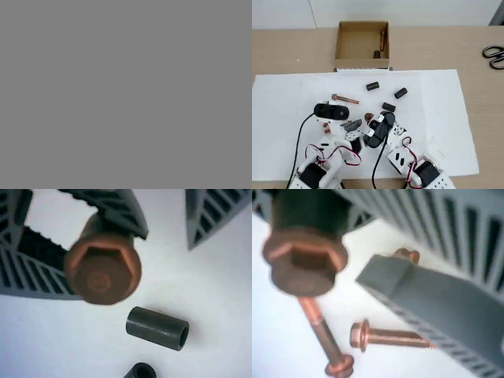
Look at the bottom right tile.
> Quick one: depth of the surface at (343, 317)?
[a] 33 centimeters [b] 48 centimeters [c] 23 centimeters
c
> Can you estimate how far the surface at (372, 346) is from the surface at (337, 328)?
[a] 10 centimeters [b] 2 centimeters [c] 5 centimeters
c
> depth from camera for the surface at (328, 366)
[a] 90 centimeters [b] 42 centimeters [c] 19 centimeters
c
